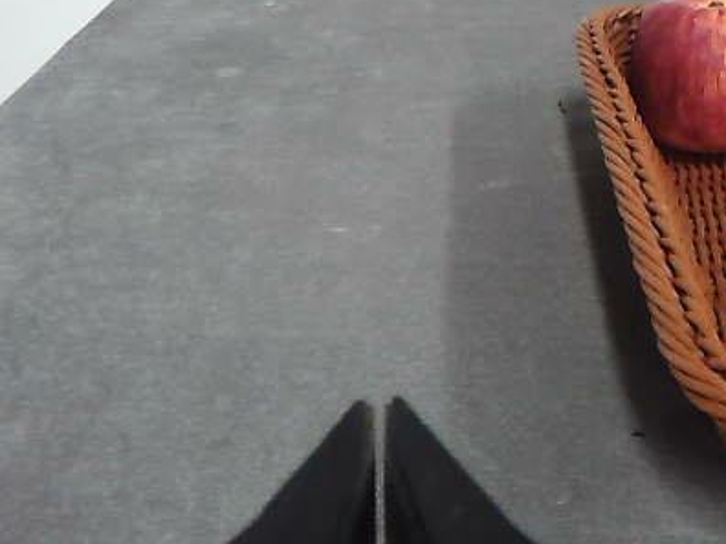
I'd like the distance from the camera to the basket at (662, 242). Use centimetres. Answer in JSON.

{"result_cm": 25.0}

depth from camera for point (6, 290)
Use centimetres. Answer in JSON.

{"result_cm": 35.1}

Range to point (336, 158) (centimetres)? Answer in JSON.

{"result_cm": 42.8}

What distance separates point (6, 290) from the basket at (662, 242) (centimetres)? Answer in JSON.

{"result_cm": 26.0}

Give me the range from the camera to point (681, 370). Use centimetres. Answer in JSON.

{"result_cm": 21.0}

